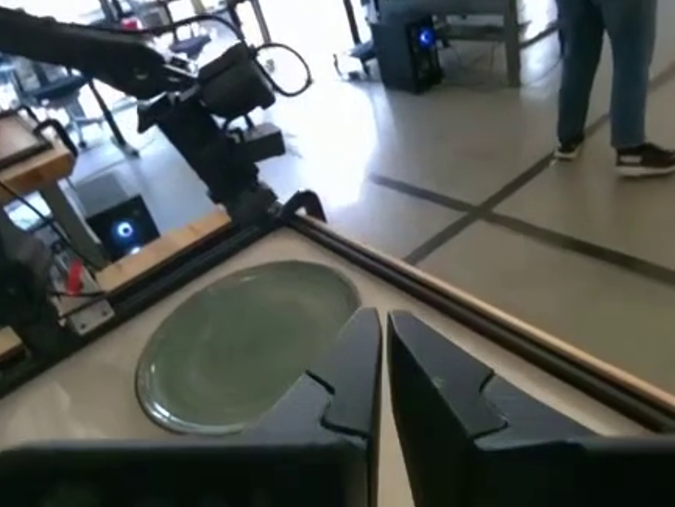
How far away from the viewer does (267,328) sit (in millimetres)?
628

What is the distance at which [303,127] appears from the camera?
397.4cm

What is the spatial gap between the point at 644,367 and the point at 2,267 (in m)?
1.637

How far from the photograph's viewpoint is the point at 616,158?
93.60 inches

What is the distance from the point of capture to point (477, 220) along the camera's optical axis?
7.763 feet

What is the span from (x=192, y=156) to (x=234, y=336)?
22.2cm

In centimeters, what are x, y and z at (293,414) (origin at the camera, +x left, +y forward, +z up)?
(0.5, 6.5, -2.0)

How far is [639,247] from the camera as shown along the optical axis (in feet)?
6.343

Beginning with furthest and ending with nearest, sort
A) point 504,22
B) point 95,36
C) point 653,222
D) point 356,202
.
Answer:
point 504,22 > point 356,202 > point 653,222 > point 95,36

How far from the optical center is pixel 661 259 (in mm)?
1850

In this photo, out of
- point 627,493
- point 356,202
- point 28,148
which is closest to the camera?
point 627,493

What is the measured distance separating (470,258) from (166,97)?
1.780 m

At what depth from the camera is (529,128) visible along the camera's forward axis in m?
2.978

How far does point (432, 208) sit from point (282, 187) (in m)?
1.052

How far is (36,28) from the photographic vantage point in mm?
491

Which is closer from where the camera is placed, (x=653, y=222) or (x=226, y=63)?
(x=226, y=63)

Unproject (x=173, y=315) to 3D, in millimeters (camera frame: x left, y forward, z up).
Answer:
(214, 671, -81)

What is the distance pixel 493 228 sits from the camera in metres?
2.276

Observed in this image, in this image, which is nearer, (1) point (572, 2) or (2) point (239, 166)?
(2) point (239, 166)

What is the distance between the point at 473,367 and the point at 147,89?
0.529m

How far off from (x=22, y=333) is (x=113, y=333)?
10.7 centimetres

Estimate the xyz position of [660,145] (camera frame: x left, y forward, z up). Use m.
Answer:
(-1.522, 2.344, 0.508)

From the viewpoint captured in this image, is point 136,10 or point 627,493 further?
point 136,10
